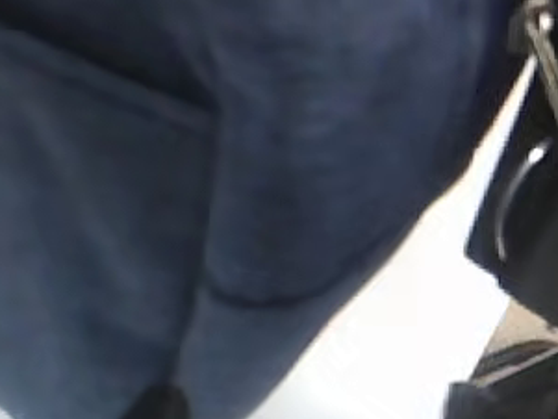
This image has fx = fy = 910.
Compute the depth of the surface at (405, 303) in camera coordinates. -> 25.7 cm
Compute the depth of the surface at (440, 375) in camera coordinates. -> 25.3 cm
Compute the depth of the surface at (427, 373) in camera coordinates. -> 25.2 cm
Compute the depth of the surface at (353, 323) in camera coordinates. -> 25.2 cm
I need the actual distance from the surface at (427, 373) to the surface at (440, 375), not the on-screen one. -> 0.4 cm
